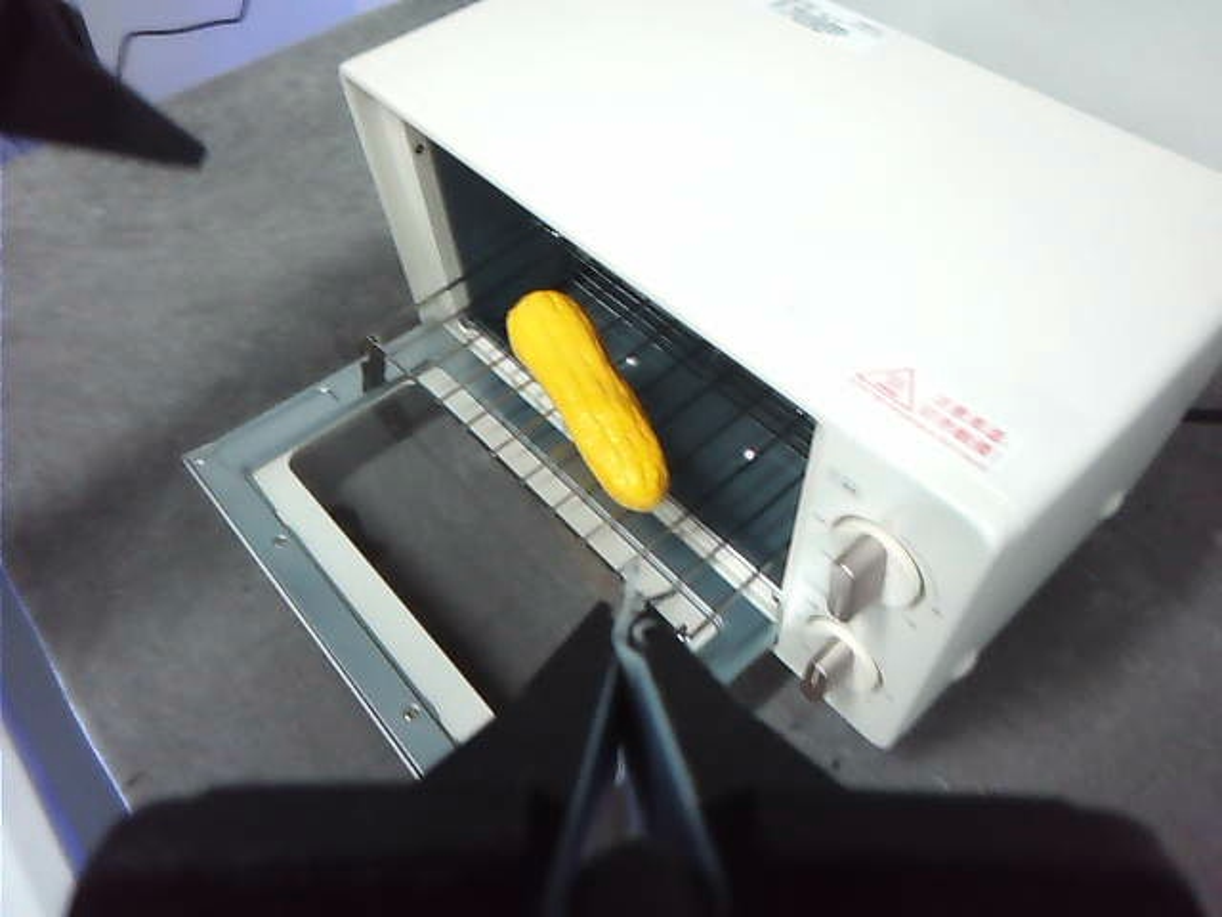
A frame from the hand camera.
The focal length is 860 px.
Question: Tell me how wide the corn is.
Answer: 0.04 metres

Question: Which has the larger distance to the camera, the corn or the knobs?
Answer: the corn

